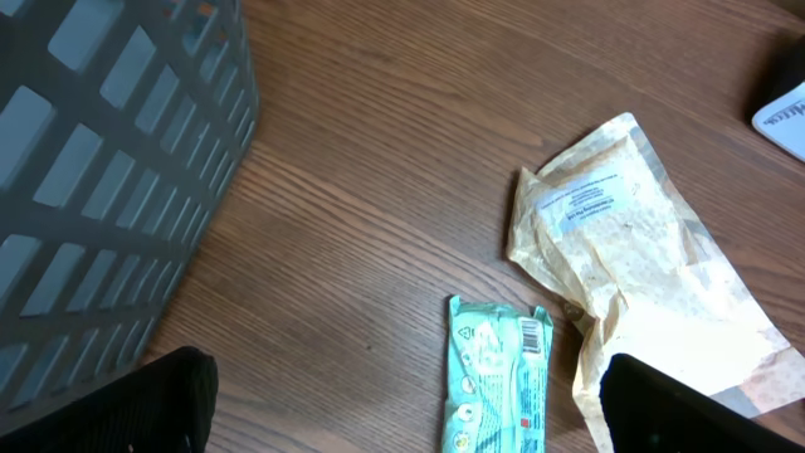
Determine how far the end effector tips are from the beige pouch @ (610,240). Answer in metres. 0.246m
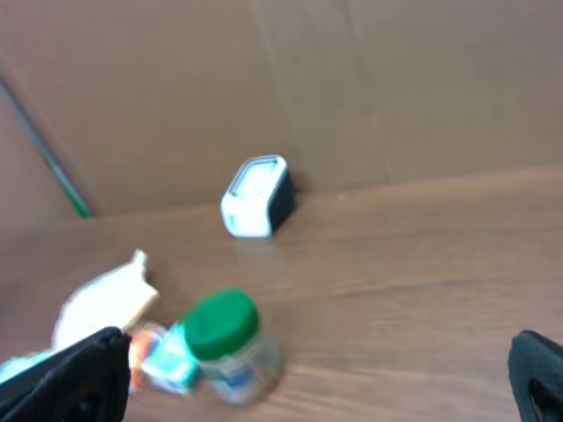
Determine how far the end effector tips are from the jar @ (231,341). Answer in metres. 0.239m
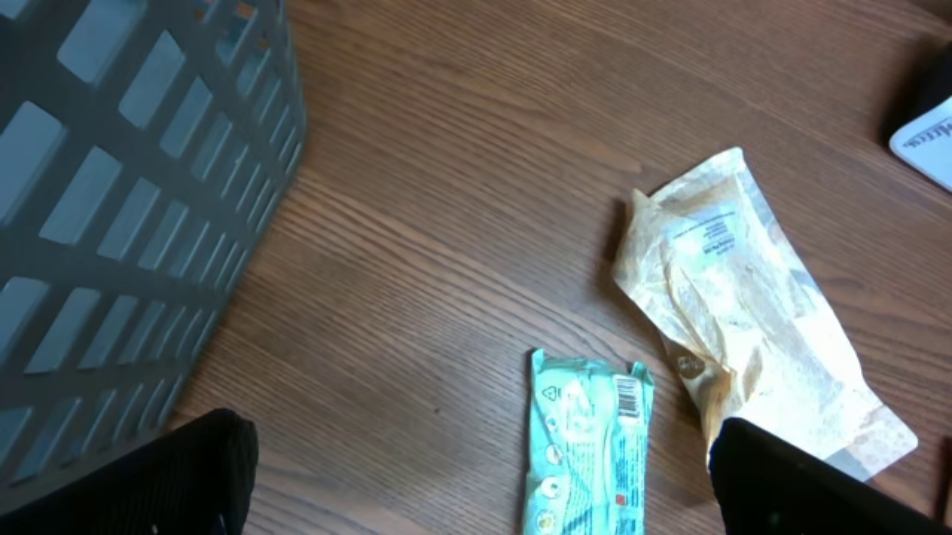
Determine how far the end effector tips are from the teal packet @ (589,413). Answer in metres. 0.217m
